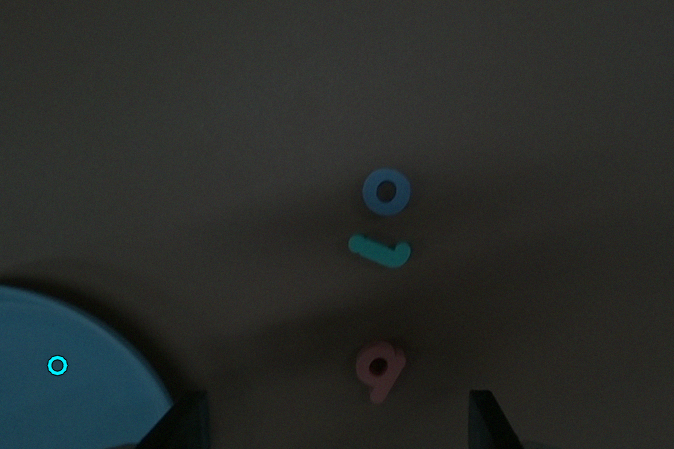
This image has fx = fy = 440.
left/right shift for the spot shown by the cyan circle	left 16.1 centimetres
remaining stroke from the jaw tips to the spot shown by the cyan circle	7.5 centimetres
